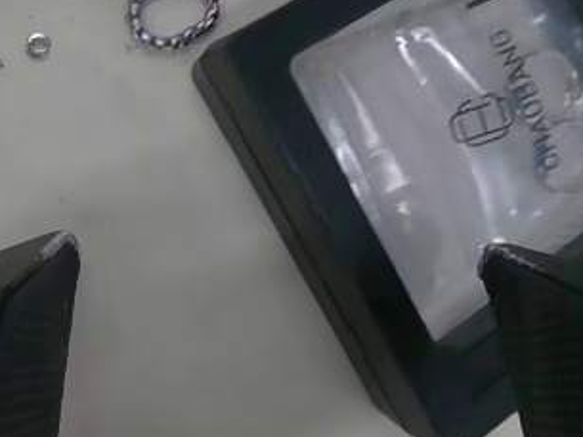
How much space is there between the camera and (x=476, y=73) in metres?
0.12

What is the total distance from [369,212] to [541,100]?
0.04 m

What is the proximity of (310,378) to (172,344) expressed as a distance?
0.077ft

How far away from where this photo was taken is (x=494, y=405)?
0.11 meters

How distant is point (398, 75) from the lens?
115 mm

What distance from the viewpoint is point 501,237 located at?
0.410 feet

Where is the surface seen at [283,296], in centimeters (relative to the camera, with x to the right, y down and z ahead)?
(-0.1, 1.2, 11.8)

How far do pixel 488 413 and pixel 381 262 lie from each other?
0.03 metres

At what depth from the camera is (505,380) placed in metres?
0.11

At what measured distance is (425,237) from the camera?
0.12m

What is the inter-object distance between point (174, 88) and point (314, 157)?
25 millimetres

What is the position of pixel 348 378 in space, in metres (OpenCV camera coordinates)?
(0.009, 0.026, 0.122)

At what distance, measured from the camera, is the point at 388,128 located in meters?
0.12

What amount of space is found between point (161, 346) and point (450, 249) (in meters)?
0.05

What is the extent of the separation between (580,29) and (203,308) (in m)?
0.08

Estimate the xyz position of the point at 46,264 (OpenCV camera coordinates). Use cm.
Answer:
(-3.0, 0.6, 9.0)

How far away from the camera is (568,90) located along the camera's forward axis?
12.7 cm

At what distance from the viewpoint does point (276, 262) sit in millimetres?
117
